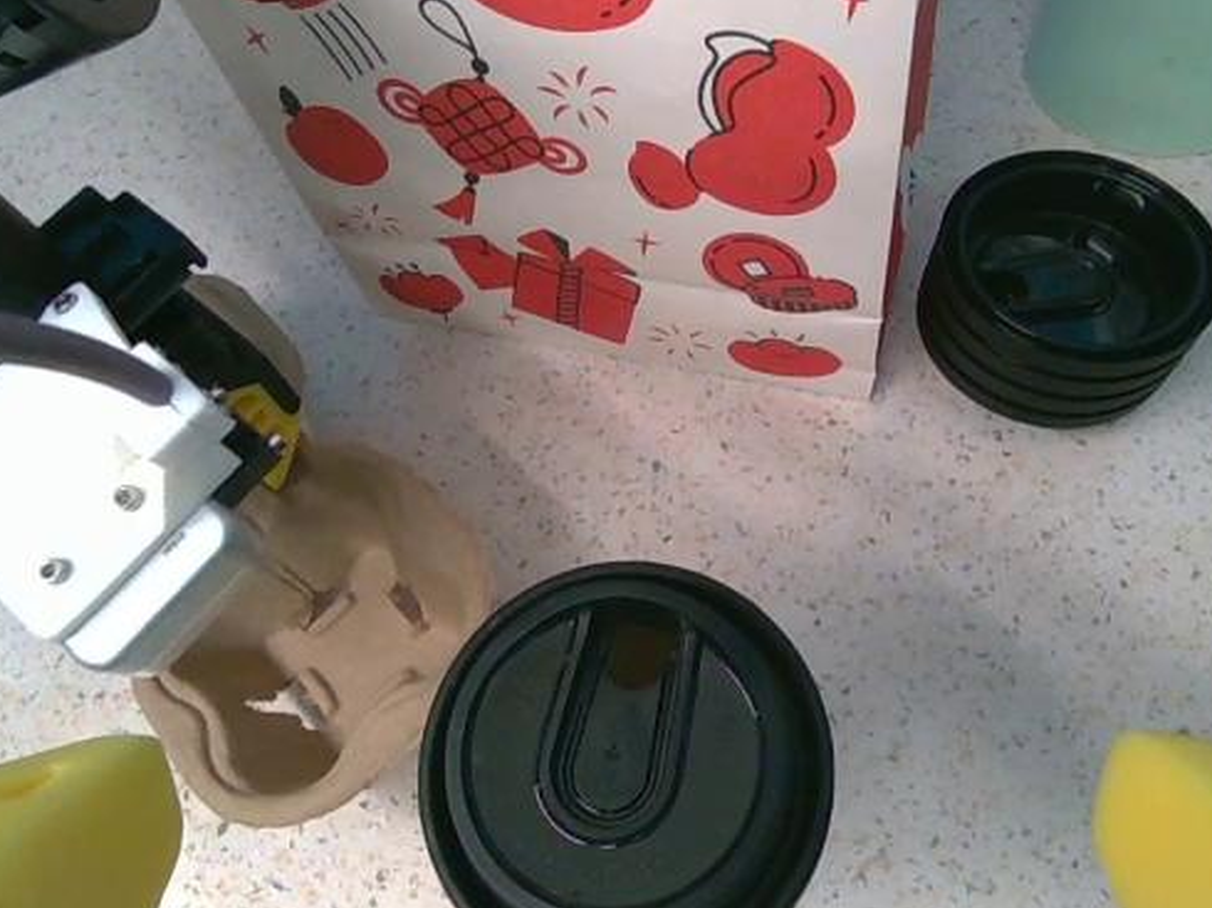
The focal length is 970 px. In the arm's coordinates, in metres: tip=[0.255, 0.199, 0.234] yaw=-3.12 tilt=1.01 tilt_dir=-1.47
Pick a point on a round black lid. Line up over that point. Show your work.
Round black lid: pixel (624, 770)
Going straight down, the gripper lands at: (705, 892)
Gap right in the image ≈ -0.016 m
Gap up in the image ≈ 0.022 m
Image right, in the arm's axes = (cos(yaw), sin(yaw)) = (cos(-3.12), sin(-3.12)) = (-1.000, -0.022)
Image up, in the arm's axes = (-sin(yaw), cos(yaw)) = (0.022, -1.000)
Move = gap right * image right + gap up * image up = -0.016 * (-1.000, -0.022) + 0.022 * (0.022, -1.000) = (0.016, -0.022) m
Target = tip + move = (0.255, 0.199) + (0.016, -0.022) = (0.271, 0.177) m
Distance to move = sqrt(0.016^2 + (-0.022)^2) = 0.027 m
Already lined up (within 0.02 m)? 0.027 >= 0.02, so no
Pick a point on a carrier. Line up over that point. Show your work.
Carrier: pixel (357, 612)
Going straight down, the gripper lands at: (705, 892)
Gap right in the image ≈ -0.112 m
Gap up in the image ≈ 0.090 m
Image right, in the arm's axes = (cos(yaw), sin(yaw)) = (cos(-3.12), sin(-3.12)) = (-1.000, -0.022)
Image up, in the arm's axes = (-sin(yaw), cos(yaw)) = (0.022, -1.000)
Move = gap right * image right + gap up * image up = -0.112 * (-1.000, -0.022) + 0.090 * (0.022, -1.000) = (0.114, -0.088) m
Target = tip + move = (0.255, 0.199) + (0.114, -0.088) = (0.369, 0.111) m
Distance to move = sqrt(0.114^2 + (-0.088)^2) = 0.144 m
Already lined up (within 0.02 m)? 0.144 >= 0.02, so no
